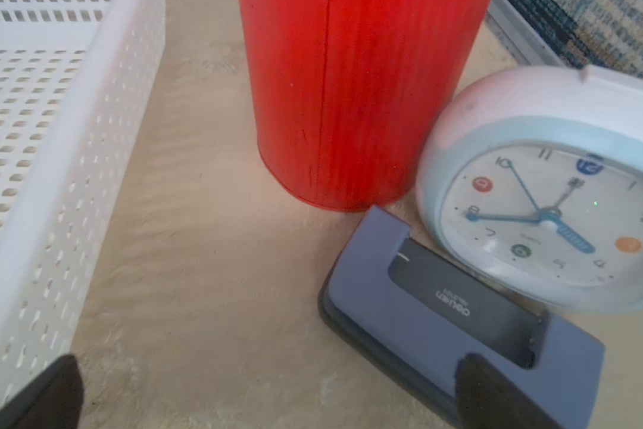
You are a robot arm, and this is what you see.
Q1. how far ahead of the gripper tips is the alarm clock located at column 582, row 197 along its axis
A. 12.1 cm
B. 21.2 cm
C. 37.2 cm
D. 6.9 cm
A1. D. 6.9 cm

Q2. how far ahead of the gripper tips is the grey-blue hole punch located at column 415, row 316 along its axis
A. 11.4 cm
B. 1.4 cm
C. 5.6 cm
D. 2.8 cm
A2. C. 5.6 cm

Q3. In the gripper frame, how far must I translate up or down so I'm aligned with the alarm clock located at column 582, row 197?
A3. 0.6 cm up.

Q4. Can you confirm the alarm clock located at column 582, row 197 lies to the right of the end effector?
A. Yes
B. No
A4. A. Yes

Q5. From the wrist camera view, is the grey-blue hole punch located at column 415, row 316 on the gripper's left side?
A. Yes
B. No
A5. B. No

